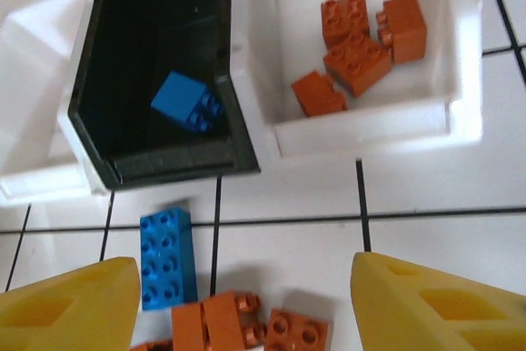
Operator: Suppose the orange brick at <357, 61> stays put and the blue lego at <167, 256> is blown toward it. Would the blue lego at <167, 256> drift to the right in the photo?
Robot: yes
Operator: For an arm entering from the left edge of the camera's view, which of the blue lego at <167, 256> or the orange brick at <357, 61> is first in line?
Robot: the blue lego
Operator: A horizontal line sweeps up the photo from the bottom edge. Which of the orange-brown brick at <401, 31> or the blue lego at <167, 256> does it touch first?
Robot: the blue lego
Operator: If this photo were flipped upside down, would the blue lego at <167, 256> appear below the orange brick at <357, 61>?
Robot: no
